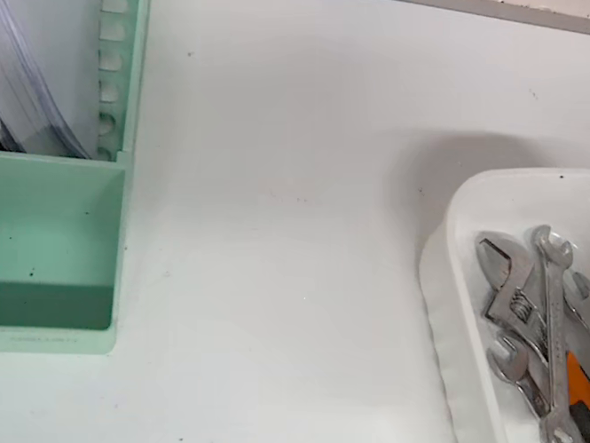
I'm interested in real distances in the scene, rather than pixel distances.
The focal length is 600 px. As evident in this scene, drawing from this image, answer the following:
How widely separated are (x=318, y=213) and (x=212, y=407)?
134 mm

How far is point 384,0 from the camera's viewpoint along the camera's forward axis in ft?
1.638

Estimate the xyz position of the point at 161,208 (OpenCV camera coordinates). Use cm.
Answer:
(-8.3, -1.0, 37.9)

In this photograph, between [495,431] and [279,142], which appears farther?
[279,142]

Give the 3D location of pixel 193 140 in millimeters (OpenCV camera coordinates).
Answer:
(-68, -53, 402)

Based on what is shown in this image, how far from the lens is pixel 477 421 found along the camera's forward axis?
330mm

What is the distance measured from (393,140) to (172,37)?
0.585 feet

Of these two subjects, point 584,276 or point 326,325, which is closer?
point 326,325

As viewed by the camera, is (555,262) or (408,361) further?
(555,262)

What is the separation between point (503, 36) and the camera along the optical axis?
0.520 metres

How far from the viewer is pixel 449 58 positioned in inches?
19.41

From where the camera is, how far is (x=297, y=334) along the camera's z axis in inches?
14.59

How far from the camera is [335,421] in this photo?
1.172 ft

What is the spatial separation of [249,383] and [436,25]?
12.81 inches

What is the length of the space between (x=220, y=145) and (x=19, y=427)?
0.193 meters

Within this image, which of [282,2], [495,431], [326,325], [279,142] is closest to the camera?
[495,431]

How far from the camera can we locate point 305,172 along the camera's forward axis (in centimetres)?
41.5

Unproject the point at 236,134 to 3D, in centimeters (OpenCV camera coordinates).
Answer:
(-4.1, -5.8, 41.2)

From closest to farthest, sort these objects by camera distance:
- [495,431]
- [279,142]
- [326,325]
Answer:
[495,431] < [326,325] < [279,142]

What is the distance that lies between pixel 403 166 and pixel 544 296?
0.421 ft

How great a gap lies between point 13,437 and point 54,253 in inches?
3.54

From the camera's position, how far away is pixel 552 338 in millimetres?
402

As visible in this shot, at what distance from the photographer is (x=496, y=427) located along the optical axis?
0.311 m
